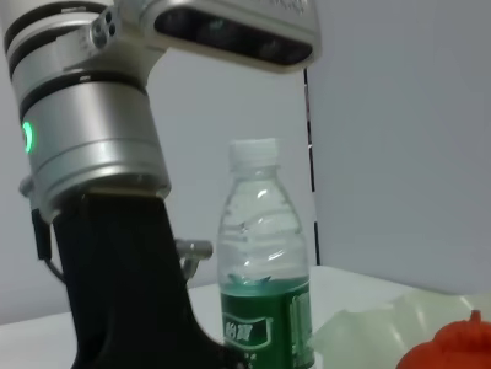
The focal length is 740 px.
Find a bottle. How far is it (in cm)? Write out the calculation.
Pixel: (262, 245)
Edges: (219, 282), (308, 276)
Span in pixels = √((308 − 219)² + (282 − 276)²) = 89 px
True span ≈ 5.8 cm
Distance = focal length × true span ÷ span in pixels = 740 × 5.8 ÷ 89 = 48.2 cm
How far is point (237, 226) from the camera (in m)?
0.47
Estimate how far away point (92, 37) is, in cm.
28.5
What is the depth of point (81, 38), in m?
0.29
